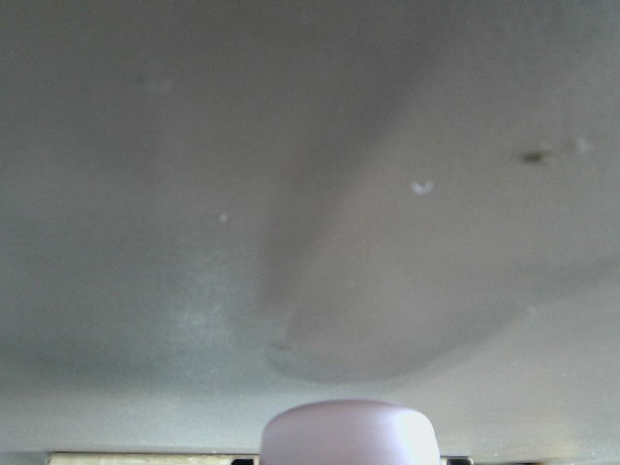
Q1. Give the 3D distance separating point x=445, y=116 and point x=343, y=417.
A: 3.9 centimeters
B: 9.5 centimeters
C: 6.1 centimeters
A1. B

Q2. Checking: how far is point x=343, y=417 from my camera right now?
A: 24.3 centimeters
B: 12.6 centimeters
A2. B

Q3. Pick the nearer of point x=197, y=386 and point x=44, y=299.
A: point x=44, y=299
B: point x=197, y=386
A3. A

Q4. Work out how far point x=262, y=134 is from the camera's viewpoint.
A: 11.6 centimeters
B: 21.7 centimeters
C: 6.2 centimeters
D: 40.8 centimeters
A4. C

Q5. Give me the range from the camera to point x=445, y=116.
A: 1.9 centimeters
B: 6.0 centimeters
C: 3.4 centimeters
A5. B

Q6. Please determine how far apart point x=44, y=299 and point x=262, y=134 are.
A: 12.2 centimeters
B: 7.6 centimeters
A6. B

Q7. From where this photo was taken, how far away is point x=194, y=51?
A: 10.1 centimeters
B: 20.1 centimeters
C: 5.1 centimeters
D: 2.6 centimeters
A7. C

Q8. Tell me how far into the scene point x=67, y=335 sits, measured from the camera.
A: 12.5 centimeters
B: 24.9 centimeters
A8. A

